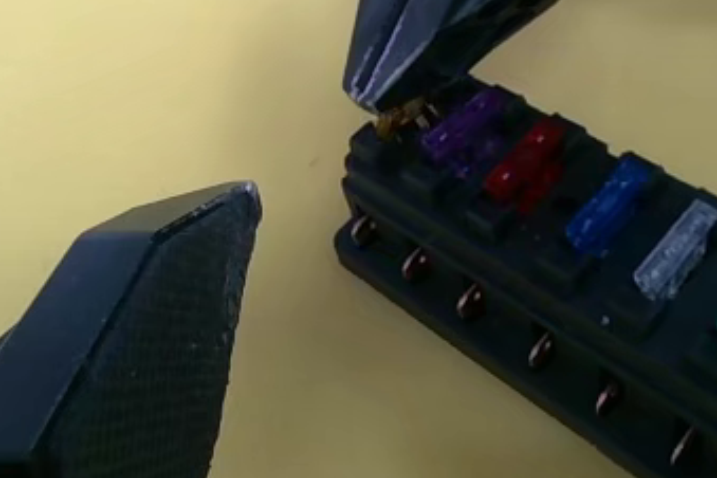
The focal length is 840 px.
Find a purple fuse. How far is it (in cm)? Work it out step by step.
Location: (464, 127)
Endpoints: (430, 155), (507, 95)
Size in the image = √((507 − 430)² + (155 − 95)²) = 98 px
True size ≈ 2.1 cm
Distance = focal length × true size ÷ size in the image = 840 × 2.1 ÷ 98 = 18.0 cm
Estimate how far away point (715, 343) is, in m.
0.139
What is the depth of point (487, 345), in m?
0.170
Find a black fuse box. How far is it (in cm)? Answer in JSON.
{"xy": [699, 388], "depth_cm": 13.8}
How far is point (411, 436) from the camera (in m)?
0.169
